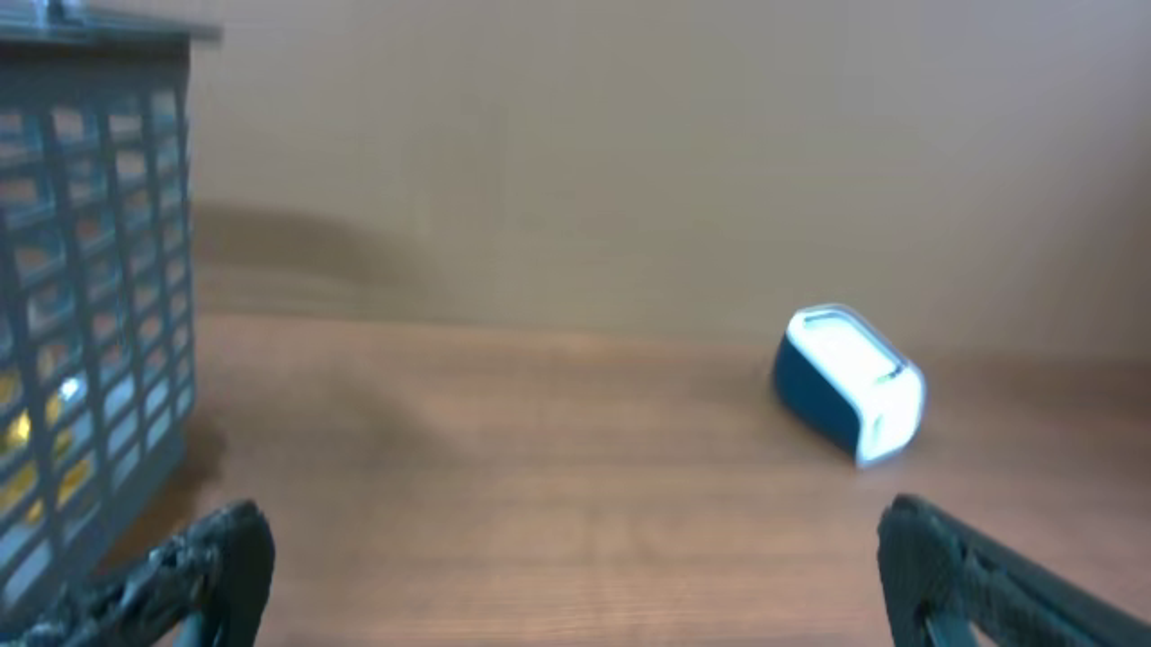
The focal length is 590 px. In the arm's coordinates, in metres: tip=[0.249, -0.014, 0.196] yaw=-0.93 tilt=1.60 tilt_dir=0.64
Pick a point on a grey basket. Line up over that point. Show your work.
Grey basket: at (98, 342)
Spot straight below the gripper: below the image
Error right in the image: about -0.217 m
Error up in the image: about 0.172 m
Image right, in the arm's axes = (cos(yaw), sin(yaw)) = (cos(-0.93), sin(-0.93)) = (0.598, -0.802)
Image up, in the arm's axes = (-sin(yaw), cos(yaw)) = (0.802, 0.598)
Move = error right * image right + error up * image up = -0.217 * (0.598, -0.802) + 0.172 * (0.802, 0.598) = (0.008, 0.277) m
Goal = tip + move = (0.249, -0.014) + (0.008, 0.277) = (0.257, 0.263) m
Length of the move = sqrt(0.008^2 + 0.277^2) = 0.277 m
Lined up to begin with (within 0.02 m)? 0.277 >= 0.02, so no
